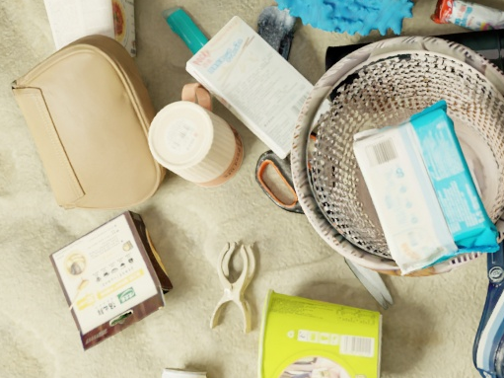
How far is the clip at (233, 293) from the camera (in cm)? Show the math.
Edges: (227, 242), (217, 325)
True size ≈ 9.5 cm
Size in pixels = √((227 - 217)² + (325 - 242)²) = 84 px
Focal length ≈ 910 px
Distance = focal length × true size / size in pixels = 910 × 9.5 / 84 = 102.9 cm
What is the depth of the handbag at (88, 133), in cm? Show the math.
Edges: (65, 46), (130, 208)
True size ≈ 20.7 cm
Size in pixels = √((130 - 65)² + (208 - 46)²) = 175 px
Distance = focal length × true size / size in pixels = 910 × 20.7 / 175 = 107.6 cm
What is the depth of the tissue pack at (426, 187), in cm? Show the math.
Edges: (432, 104), (491, 253)
True size ≈ 13.9 cm
Size in pixels = √((491 - 432)² + (253 - 104)²) = 160 px
Distance = focal length × true size / size in pixels = 910 × 13.9 / 160 = 79.1 cm
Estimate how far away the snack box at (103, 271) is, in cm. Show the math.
Edges: (66, 302), (156, 252)
True size ≈ 11.9 cm
Size in pixels = √((156 - 66)² + (302 - 252)²) = 103 px
Distance = focal length × true size / size in pixels = 910 × 11.9 / 103 = 105.1 cm
